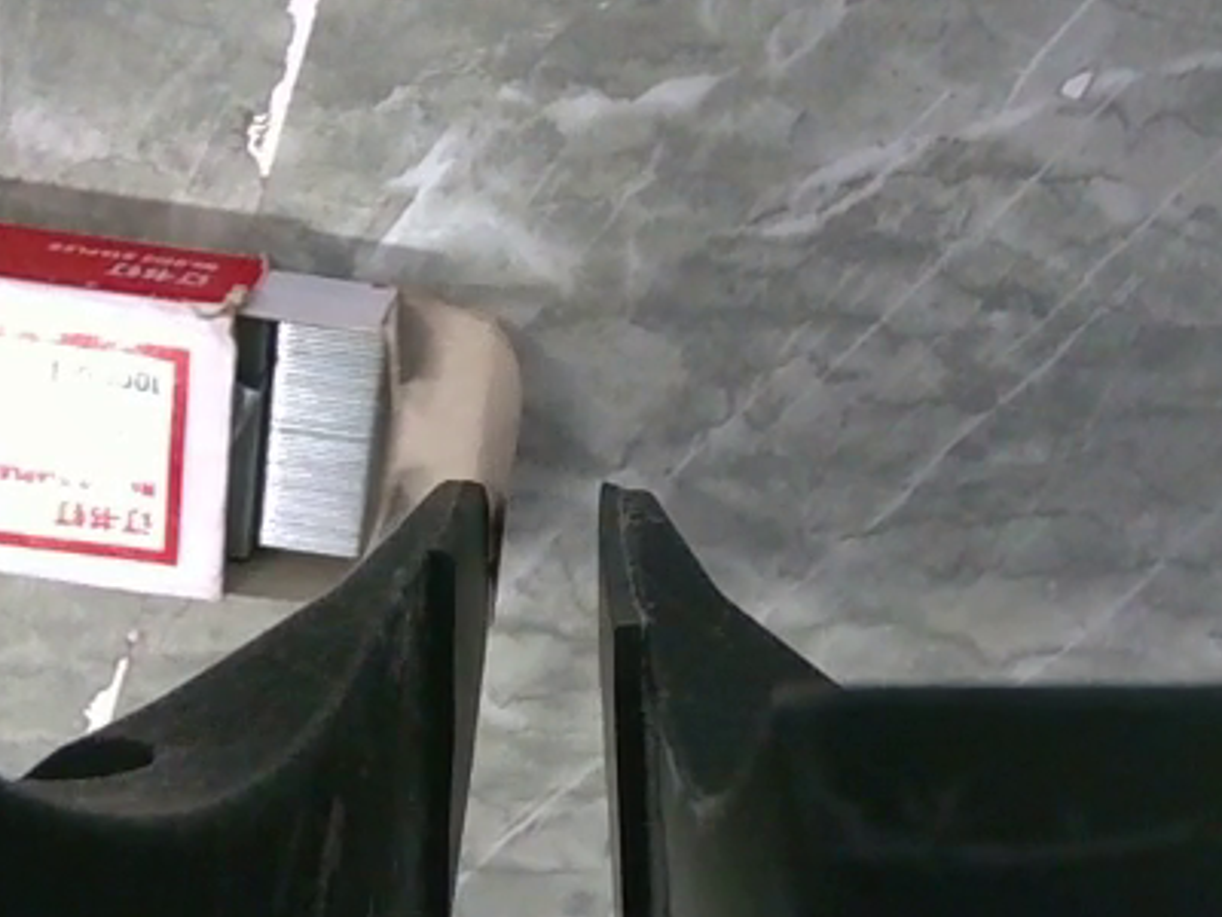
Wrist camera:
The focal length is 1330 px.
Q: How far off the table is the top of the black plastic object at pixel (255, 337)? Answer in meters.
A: 0.015
